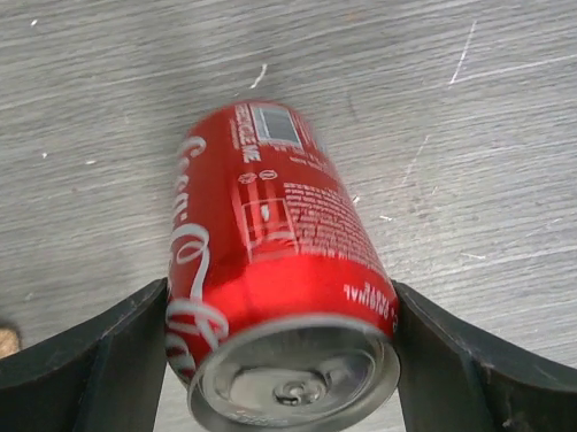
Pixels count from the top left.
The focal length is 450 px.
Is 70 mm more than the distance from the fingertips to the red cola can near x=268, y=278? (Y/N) Y
